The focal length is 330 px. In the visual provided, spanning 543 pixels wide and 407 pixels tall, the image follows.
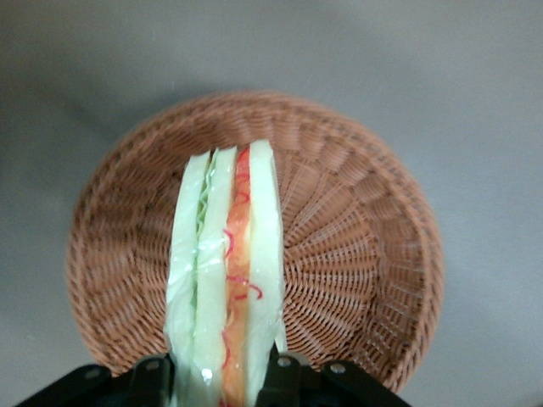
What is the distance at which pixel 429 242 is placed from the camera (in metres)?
0.235

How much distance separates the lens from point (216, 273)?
0.410 ft

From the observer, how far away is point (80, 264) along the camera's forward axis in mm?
257

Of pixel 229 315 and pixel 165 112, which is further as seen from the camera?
pixel 165 112

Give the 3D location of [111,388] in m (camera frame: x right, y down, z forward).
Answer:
(-0.052, 0.058, 0.104)

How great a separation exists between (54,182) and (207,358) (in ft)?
0.875

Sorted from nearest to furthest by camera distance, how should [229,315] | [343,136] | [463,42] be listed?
[229,315]
[343,136]
[463,42]

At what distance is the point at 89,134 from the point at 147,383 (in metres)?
0.255

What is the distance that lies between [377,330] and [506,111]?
0.702ft

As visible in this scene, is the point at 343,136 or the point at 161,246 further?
the point at 161,246

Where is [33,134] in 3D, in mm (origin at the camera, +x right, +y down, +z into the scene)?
(-213, -65, 290)

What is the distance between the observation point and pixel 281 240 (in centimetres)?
14.1

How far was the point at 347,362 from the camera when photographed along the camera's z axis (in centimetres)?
11.1

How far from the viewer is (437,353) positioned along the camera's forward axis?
0.318 metres

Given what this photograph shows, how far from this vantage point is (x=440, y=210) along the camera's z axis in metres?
0.290

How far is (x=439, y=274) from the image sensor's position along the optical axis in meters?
0.240

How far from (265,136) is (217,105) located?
0.157ft

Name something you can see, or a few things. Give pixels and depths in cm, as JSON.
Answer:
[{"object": "basket", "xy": [356, 254], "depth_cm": 28.4}, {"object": "sandwich", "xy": [224, 270], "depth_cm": 12.6}]
